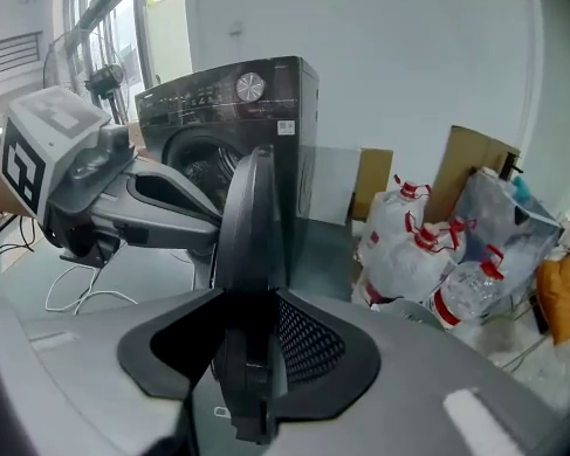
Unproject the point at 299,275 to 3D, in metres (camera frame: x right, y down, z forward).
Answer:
(0.072, 0.236, 0.888)

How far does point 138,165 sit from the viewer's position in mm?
124

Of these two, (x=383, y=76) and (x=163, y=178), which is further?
(x=383, y=76)

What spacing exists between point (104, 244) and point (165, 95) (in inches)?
19.57

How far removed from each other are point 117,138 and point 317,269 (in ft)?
3.03

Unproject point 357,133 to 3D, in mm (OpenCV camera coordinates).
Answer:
(444, -536, 937)

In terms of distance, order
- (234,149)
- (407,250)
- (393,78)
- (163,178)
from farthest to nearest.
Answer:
(393,78) > (407,250) > (234,149) > (163,178)

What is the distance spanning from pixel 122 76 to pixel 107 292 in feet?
4.21

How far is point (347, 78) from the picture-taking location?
2.474ft

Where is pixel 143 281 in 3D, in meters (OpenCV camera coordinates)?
(-0.732, 0.310, 0.747)

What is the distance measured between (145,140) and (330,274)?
3.354 feet

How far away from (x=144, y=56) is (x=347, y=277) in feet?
8.81

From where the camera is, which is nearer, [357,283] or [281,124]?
[281,124]

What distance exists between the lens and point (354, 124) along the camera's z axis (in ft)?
2.98

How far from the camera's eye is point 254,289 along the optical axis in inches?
4.08

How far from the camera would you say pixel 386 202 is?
79.9 centimetres

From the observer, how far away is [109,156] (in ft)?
0.29

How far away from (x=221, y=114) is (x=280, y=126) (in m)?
0.15

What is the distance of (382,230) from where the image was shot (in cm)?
82.8

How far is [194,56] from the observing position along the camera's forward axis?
772mm

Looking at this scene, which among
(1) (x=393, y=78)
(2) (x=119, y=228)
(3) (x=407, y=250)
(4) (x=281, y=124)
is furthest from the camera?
(1) (x=393, y=78)

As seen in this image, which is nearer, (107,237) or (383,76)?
(107,237)

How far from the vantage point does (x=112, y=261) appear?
31.05 inches
